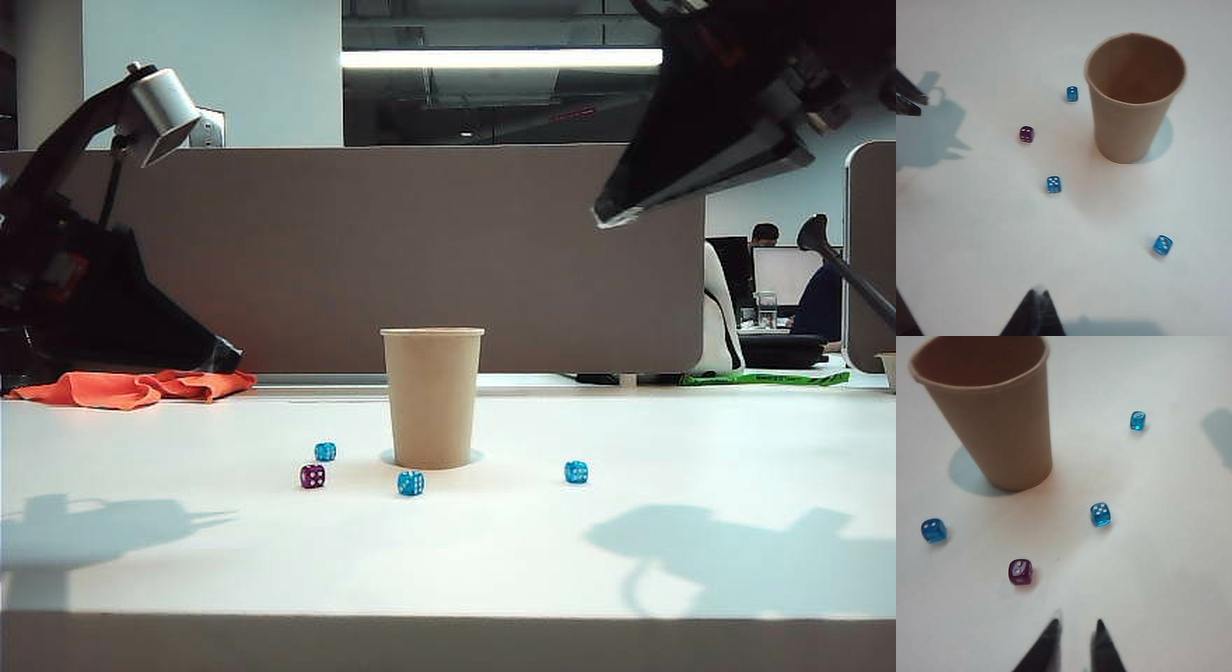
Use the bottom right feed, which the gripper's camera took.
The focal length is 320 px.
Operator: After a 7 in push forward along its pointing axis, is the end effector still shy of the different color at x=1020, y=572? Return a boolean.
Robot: False
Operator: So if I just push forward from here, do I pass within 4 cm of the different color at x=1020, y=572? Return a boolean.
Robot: False
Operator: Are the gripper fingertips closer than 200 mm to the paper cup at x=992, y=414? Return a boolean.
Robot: True
